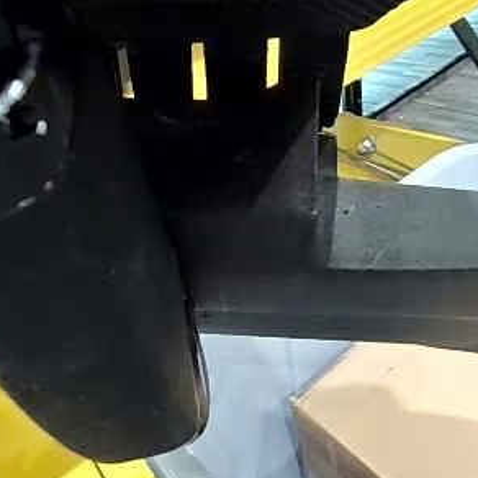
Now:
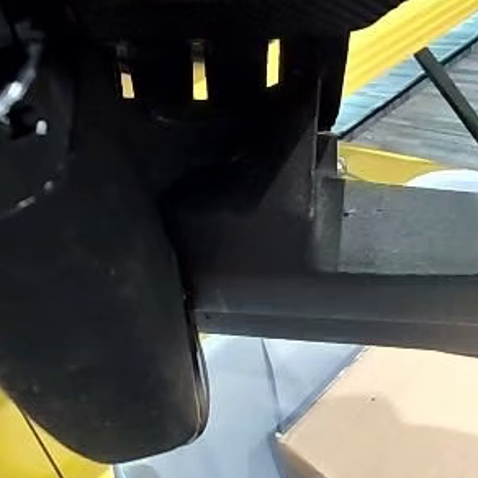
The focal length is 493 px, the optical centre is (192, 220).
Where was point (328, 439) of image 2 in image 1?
[342, 405]
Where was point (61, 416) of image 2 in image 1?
on the gripper
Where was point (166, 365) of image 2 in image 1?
on the gripper
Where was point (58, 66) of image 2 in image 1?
on the gripper
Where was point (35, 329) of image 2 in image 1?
on the gripper
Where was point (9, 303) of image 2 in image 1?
on the gripper
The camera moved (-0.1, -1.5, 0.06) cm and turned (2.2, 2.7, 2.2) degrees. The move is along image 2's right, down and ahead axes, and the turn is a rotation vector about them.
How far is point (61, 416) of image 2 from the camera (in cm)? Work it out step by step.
Same point in image 1: it moves with the camera, so can't triangulate
Depth by eye ≈ 8.4 cm
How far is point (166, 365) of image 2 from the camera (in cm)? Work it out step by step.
Same point in image 1: it moves with the camera, so can't triangulate
Depth by eye ≈ 8.3 cm
